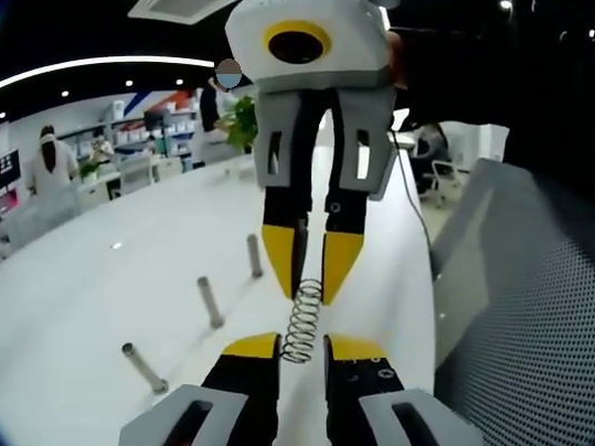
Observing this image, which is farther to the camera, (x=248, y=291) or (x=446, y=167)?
(x=446, y=167)

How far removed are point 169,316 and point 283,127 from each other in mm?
240

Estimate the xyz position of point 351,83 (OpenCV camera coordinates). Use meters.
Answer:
(0.029, -0.077, 0.110)

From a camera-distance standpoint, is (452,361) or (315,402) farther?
(452,361)

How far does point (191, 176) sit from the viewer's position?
3.702 feet

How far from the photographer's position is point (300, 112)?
127mm

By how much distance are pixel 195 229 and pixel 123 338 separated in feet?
0.990

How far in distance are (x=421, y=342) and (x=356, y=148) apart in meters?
0.185

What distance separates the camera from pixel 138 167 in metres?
2.469

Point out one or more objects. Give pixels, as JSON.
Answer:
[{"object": "grey mesh chair", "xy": [543, 283]}, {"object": "spring", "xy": [301, 322]}]

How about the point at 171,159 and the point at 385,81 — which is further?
the point at 171,159

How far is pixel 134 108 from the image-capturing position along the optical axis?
3705mm

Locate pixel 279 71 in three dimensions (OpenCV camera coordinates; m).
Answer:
(-0.010, -0.079, 0.103)

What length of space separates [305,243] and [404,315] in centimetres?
15.3

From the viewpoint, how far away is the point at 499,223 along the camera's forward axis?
0.619 ft

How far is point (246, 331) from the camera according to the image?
0.213 metres

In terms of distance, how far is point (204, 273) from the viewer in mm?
313

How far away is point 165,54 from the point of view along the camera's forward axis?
9.653 ft
